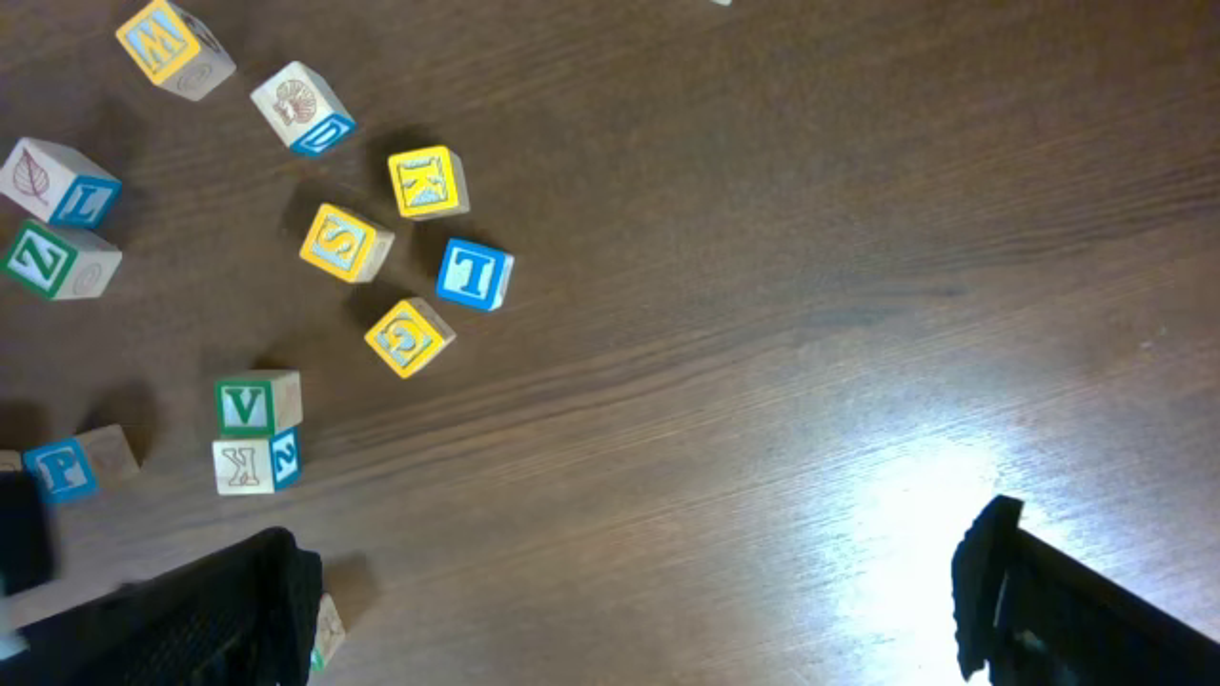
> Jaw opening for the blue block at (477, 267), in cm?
3.3 cm
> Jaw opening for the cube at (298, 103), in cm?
3.4 cm
